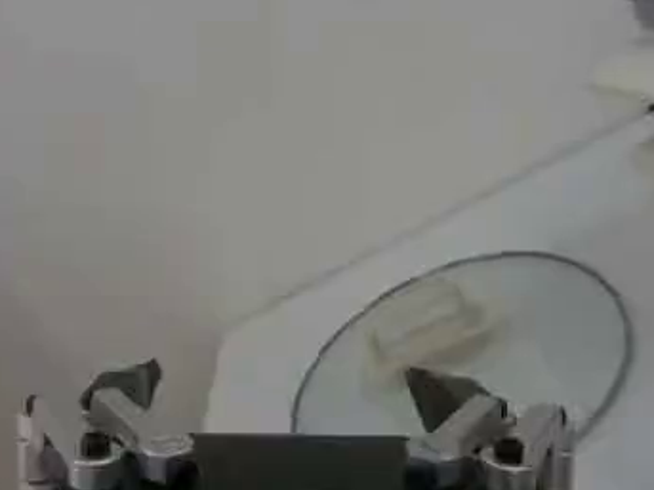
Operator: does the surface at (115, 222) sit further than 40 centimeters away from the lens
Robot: yes
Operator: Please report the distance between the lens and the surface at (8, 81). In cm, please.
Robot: 67.2
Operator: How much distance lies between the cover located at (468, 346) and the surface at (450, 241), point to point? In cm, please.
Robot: 19.8
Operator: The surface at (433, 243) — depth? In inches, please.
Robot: 28.4
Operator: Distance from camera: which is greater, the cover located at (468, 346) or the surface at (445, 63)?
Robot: surface at (445, 63)
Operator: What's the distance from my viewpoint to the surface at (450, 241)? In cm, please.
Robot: 70.5
